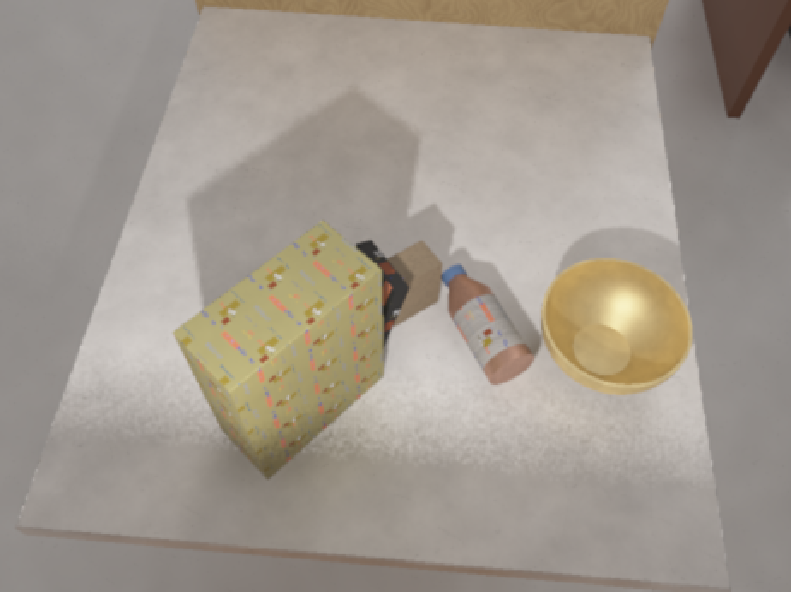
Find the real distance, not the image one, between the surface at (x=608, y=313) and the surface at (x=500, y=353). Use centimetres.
17 centimetres

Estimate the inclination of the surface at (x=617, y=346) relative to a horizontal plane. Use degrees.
0°

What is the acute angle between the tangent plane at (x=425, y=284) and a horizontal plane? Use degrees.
89°

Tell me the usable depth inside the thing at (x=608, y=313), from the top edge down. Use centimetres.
7 centimetres

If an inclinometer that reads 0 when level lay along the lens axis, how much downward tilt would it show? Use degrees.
58°

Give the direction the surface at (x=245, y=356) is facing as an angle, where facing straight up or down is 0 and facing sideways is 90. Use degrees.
0°

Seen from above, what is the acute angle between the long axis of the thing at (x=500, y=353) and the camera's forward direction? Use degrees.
26°

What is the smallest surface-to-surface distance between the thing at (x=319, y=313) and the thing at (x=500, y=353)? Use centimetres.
10 centimetres

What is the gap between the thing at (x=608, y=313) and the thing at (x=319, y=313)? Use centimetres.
18 centimetres

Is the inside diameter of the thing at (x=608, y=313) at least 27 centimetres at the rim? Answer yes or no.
no

